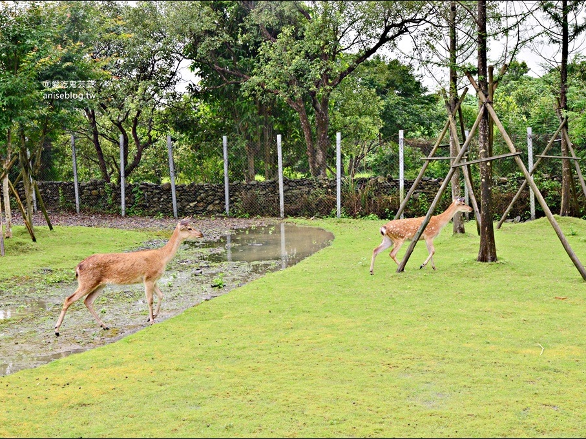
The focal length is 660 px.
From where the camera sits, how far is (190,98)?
2269 cm

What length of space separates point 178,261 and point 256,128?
12.3 m

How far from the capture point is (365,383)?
15.4 feet

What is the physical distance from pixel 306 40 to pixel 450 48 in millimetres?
8675

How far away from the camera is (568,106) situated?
17.1 metres

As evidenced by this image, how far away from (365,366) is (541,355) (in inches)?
56.8

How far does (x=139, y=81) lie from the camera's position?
829 inches

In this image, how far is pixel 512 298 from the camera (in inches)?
289

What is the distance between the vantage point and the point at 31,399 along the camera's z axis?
178 inches

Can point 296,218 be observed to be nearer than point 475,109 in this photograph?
Yes

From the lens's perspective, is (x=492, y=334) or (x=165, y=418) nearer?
(x=165, y=418)

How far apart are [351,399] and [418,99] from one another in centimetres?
2171

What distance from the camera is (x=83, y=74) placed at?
53.4 ft

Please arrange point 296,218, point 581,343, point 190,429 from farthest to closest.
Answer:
point 296,218
point 581,343
point 190,429

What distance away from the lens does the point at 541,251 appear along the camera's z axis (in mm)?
10456

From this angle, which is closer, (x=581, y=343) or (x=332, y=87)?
(x=581, y=343)

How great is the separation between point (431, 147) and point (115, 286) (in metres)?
11.5

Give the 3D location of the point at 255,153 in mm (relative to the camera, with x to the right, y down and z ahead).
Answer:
(-1226, -2146, 21627)

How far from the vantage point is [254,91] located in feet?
69.1

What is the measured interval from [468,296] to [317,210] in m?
10.8

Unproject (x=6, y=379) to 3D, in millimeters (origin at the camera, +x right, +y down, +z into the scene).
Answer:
(-2140, 1200, 4966)

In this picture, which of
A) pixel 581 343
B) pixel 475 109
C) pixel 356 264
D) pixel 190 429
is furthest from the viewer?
pixel 475 109

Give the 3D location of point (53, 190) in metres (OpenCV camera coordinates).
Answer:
(-7.78, -0.94, 21.60)
